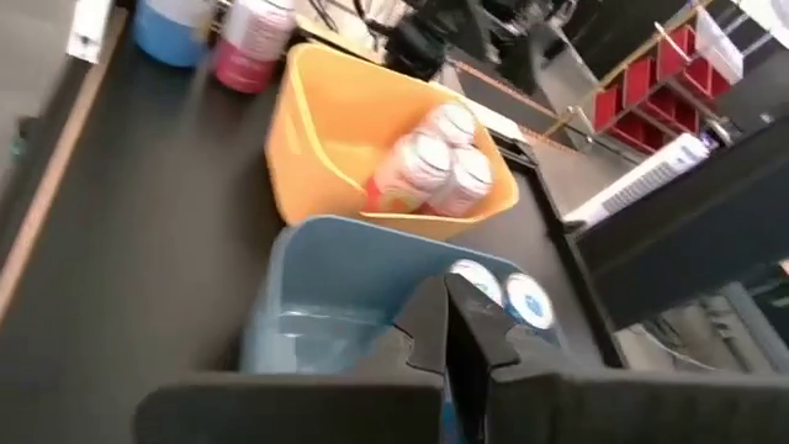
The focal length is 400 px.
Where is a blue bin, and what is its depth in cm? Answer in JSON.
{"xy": [349, 265], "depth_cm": 33.2}
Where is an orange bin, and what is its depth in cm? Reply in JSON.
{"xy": [351, 104], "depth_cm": 48.4}
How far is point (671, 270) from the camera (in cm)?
147.0
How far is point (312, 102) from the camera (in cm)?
45.5
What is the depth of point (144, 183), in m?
0.356
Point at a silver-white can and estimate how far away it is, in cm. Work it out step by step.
Location: (475, 269)
Edge pixels: (455, 261), (502, 293)
Size in pixels = sqrt((502 - 455)^2 + (293 - 261)^2) = 57 px
Physical size: about 4.8 cm
Depth = focal length * physical size / size in pixels = 400 * 4.8 / 57 = 33.7 cm
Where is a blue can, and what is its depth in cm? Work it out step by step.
Location: (170, 20)
Edge pixels: (134, 33), (207, 33)
Size in pixels = 207 - 134 = 73 px
Physical size: about 7.4 cm
Depth = focal length * physical size / size in pixels = 400 * 7.4 / 73 = 40.5 cm
